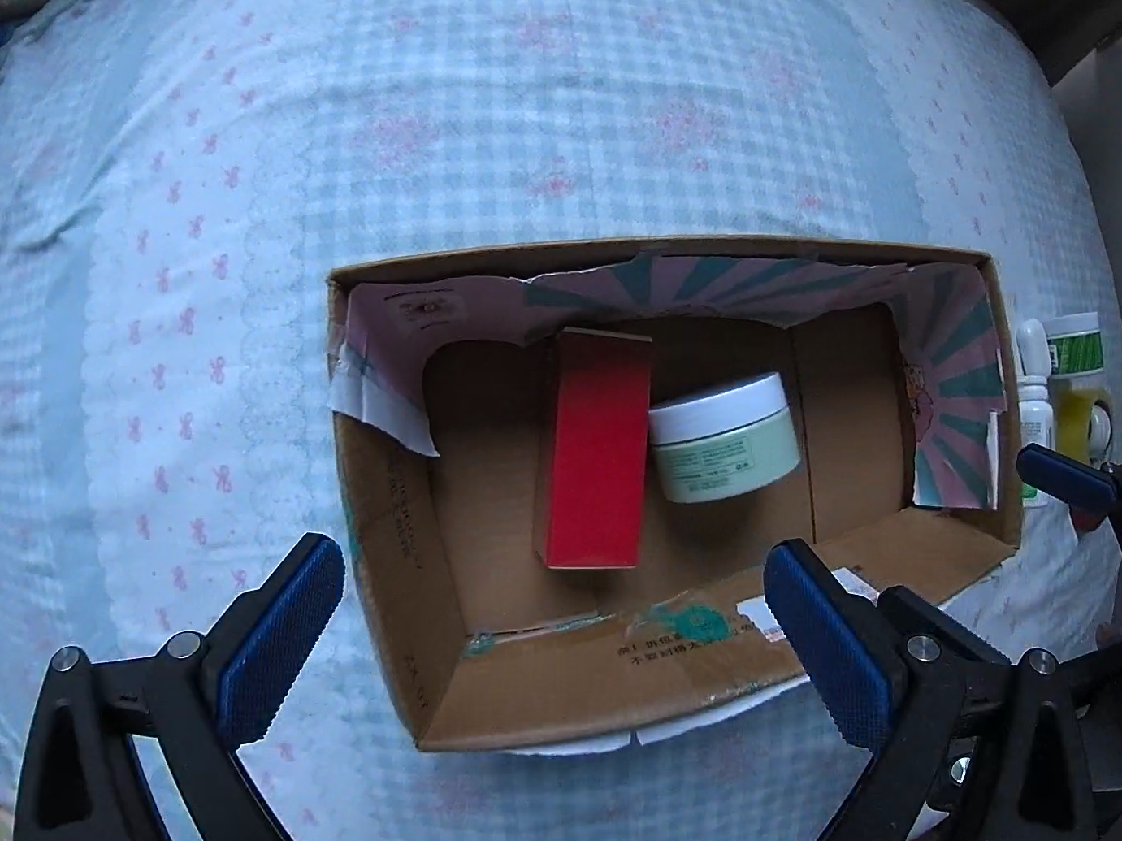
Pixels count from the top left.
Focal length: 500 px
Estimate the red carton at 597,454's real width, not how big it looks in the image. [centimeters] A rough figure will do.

~4 centimeters

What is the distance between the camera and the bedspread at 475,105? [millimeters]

~250 millimeters

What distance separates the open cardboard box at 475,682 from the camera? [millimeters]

~183 millimeters

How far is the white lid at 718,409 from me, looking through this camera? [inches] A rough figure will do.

~8 inches

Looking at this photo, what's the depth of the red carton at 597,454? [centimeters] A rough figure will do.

~21 centimeters

